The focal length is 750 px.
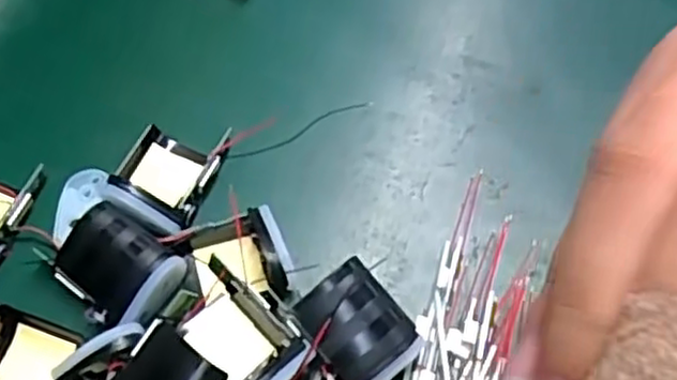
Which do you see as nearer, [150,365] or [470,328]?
[150,365]

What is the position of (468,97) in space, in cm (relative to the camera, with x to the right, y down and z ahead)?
(5.8, -4.1, 33.7)

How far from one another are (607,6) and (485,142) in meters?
0.102

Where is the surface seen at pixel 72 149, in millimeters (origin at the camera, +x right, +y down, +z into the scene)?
(-117, -18, 321)

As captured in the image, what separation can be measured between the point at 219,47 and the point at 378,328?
0.154 meters

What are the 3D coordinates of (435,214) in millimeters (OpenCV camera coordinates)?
(39, 10, 312)

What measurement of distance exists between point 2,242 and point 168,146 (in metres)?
0.078

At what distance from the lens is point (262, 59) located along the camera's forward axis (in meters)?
0.344

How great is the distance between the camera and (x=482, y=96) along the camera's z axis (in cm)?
33.8

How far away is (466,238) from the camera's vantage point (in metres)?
0.305

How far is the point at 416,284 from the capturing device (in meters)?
0.296

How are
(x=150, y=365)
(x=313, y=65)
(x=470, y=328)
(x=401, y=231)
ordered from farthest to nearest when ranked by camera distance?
1. (x=313, y=65)
2. (x=401, y=231)
3. (x=470, y=328)
4. (x=150, y=365)

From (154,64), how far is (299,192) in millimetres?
94

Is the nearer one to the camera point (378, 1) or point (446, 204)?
point (446, 204)

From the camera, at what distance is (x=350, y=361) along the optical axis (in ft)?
0.876

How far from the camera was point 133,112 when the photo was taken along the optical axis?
0.328m

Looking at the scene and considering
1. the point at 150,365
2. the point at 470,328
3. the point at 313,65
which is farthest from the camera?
the point at 313,65

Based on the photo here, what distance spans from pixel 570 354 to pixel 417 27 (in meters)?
0.262

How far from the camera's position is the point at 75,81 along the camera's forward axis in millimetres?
335

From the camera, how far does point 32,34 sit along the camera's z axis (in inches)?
13.51

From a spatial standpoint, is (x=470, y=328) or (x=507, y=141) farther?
(x=507, y=141)

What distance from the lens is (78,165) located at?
317 mm

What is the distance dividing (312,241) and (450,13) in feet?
0.442
